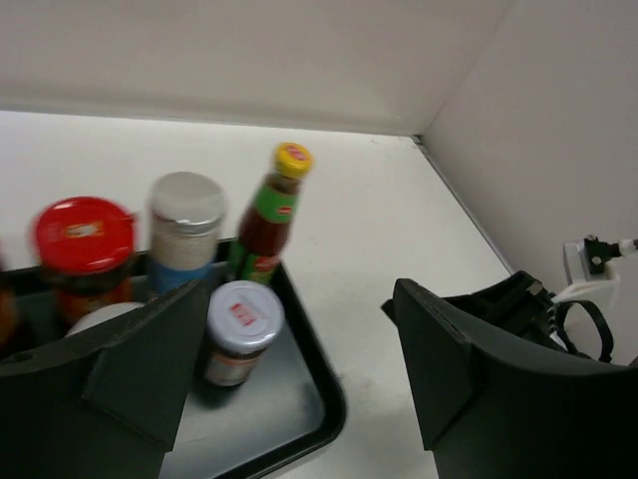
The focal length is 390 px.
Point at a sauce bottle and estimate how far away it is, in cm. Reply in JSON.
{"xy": [264, 227], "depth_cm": 35.4}
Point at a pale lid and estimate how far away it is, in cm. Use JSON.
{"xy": [244, 309], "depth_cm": 32.3}
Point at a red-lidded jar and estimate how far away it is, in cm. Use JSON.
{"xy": [85, 234], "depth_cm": 26.7}
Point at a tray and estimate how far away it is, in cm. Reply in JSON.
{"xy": [249, 429], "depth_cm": 35.5}
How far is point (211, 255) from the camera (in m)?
0.34
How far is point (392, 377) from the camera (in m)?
0.44
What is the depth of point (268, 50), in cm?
58.4
